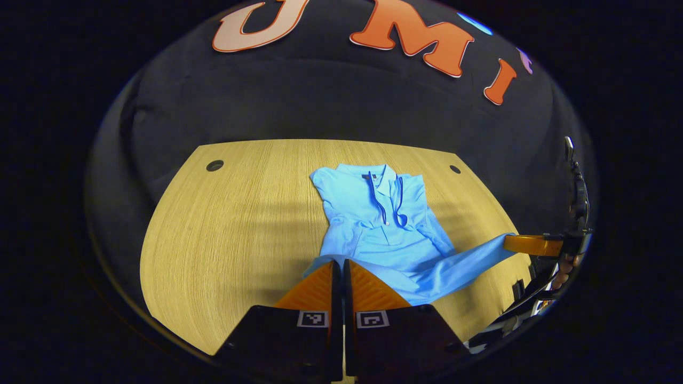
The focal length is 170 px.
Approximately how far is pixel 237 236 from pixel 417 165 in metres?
0.570

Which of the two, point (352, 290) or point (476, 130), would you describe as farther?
point (476, 130)

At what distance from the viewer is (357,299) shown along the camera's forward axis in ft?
0.279

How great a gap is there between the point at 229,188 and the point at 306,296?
1.215ft

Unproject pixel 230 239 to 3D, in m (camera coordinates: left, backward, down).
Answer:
(0.203, -0.257, 0.090)

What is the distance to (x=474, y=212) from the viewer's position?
401mm

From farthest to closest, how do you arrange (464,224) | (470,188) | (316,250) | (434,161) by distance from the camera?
(434,161), (470,188), (464,224), (316,250)

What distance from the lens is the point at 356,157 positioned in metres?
0.516

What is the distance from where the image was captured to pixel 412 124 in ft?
1.669

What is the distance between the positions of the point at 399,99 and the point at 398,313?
547mm

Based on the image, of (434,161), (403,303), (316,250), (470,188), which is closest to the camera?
(403,303)

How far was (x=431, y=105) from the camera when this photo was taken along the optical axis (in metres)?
0.426

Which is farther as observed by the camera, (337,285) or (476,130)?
(476,130)

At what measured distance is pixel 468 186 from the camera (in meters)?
0.500

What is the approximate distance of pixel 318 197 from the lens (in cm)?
36.7

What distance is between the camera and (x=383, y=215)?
1.052 feet

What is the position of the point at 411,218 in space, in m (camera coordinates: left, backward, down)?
(-0.151, -0.339, 0.056)

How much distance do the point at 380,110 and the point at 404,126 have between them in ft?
0.398

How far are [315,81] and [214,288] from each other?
56.1 cm

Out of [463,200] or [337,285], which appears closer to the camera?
[337,285]

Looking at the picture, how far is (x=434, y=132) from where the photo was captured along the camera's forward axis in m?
0.543

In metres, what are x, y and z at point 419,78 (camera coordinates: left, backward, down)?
(-0.227, -0.340, -0.384)

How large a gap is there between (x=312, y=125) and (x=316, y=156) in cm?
12.3
